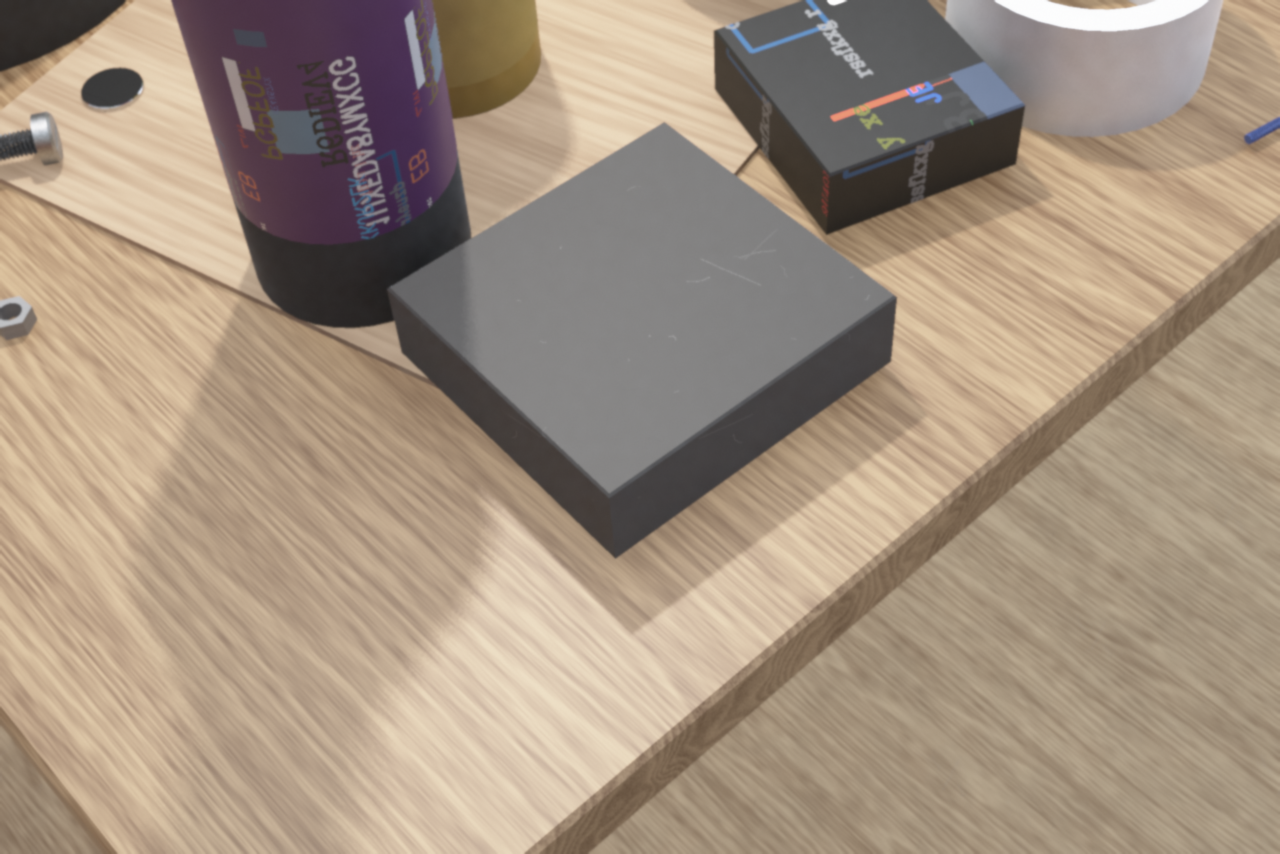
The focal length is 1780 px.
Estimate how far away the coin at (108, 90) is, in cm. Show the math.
True size ≈ 2.4 cm
Opposite edges: (82, 99), (142, 79)
Apparent size = √((142 − 82)² + (99 − 79)²) = 63 px
Depth = focal length × true size ÷ apparent size = 1780 × 2.4 ÷ 63 = 67.8 cm
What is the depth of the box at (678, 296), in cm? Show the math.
True size ≈ 12.1 cm
Opposite edges: (486, 434), (790, 217)
Apparent size = √((790 − 486)² + (434 − 217)²) = 374 px
Depth = focal length × true size ÷ apparent size = 1780 × 12.1 ÷ 374 = 57.6 cm
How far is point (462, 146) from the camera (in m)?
0.652
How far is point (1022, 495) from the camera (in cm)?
155.5
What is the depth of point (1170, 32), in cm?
61.3
